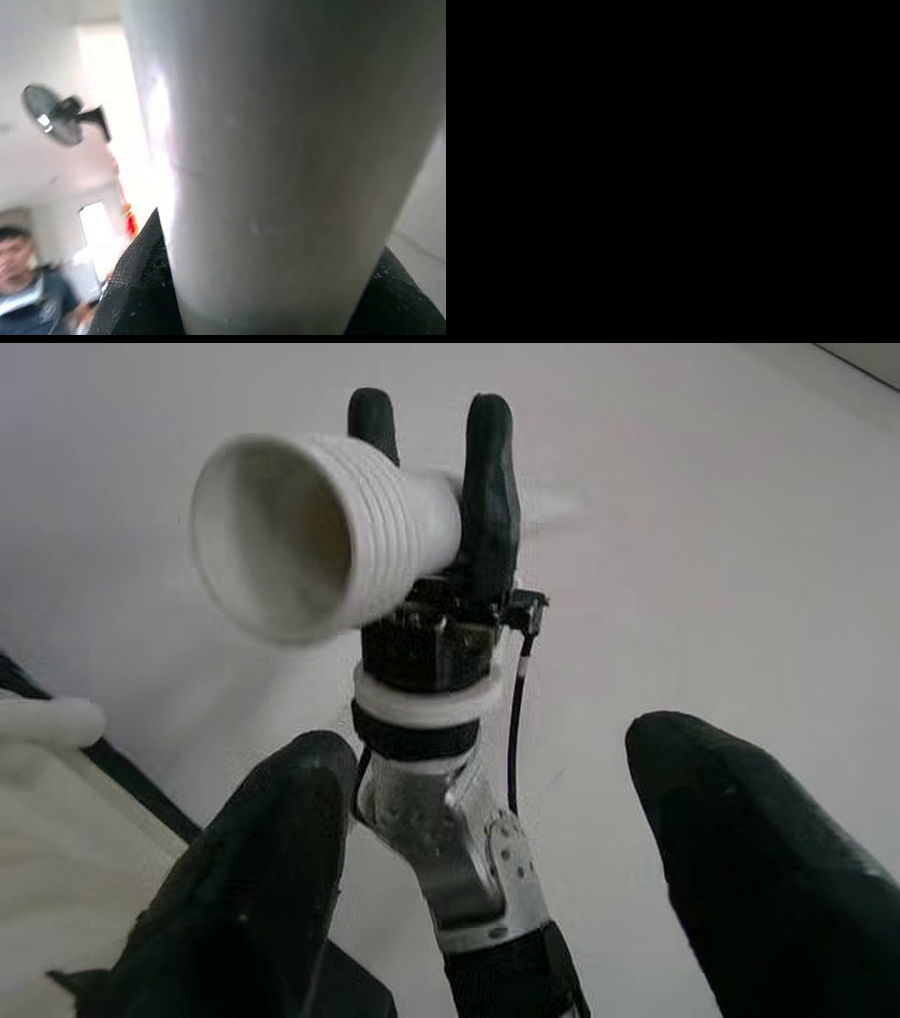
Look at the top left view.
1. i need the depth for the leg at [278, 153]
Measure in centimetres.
About 4.5 cm.
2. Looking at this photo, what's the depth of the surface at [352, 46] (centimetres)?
Depth: 3.8 cm.
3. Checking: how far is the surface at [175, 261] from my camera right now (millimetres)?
Maybe 59 mm.
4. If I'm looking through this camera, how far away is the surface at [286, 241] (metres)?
About 0.054 m.
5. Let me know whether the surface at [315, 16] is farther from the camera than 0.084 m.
No
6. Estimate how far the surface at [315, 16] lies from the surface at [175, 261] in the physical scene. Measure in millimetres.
roughly 50 mm
